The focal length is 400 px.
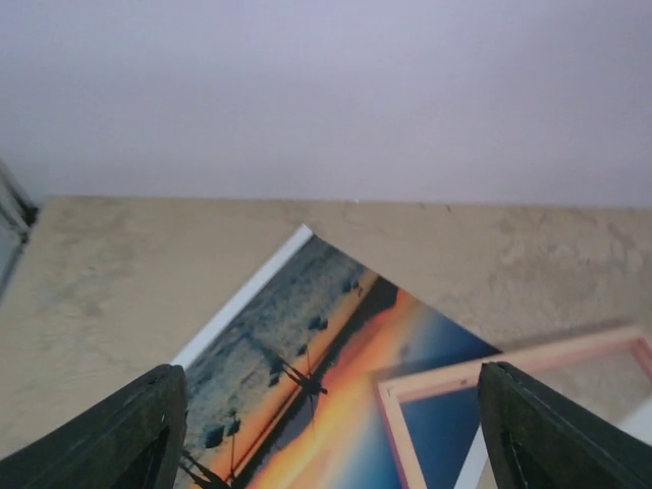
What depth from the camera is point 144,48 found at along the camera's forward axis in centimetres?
35.5

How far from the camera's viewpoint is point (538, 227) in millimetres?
559

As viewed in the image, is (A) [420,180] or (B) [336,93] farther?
(A) [420,180]

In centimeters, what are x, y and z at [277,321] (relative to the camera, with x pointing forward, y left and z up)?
(42.8, 5.4, -8.1)

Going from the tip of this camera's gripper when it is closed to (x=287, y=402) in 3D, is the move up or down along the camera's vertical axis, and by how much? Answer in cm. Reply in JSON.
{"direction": "down", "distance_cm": 11.7}

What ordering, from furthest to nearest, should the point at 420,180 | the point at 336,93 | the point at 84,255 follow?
the point at 420,180, the point at 84,255, the point at 336,93

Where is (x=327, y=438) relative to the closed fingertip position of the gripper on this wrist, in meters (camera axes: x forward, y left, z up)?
(0.270, 0.001, -0.144)

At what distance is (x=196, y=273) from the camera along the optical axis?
44.9 cm

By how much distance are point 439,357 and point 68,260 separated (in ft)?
1.38

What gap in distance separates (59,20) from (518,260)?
55.1 centimetres

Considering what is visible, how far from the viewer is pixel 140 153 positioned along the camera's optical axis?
1.477ft

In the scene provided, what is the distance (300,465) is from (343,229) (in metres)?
0.27

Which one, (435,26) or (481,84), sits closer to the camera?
(435,26)

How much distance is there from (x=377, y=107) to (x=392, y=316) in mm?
230

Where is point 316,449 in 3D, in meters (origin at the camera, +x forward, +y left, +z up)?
(0.359, 0.010, -0.185)

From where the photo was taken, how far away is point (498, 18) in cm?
36.0

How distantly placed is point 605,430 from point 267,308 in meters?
0.39

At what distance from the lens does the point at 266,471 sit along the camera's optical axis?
0.34 m

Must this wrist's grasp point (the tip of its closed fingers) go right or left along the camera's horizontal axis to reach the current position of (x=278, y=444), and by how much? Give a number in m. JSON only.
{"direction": "left", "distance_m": 0.045}

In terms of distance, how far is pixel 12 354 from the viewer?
37.5 cm

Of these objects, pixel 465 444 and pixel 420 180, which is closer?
pixel 465 444

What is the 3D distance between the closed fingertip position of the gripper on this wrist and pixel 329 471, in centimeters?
30.4

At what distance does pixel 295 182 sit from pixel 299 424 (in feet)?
0.93

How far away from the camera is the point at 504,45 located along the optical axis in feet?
1.25

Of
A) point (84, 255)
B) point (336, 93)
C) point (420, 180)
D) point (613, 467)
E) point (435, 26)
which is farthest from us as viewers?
point (420, 180)

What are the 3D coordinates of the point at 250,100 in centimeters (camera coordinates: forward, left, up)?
(40.8, 8.0, 14.9)

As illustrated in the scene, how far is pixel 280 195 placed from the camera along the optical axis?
525 millimetres
